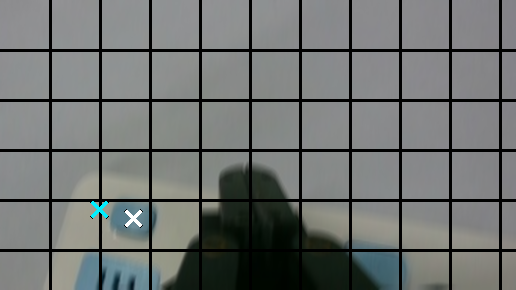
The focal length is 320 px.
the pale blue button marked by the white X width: 1.2 centimeters
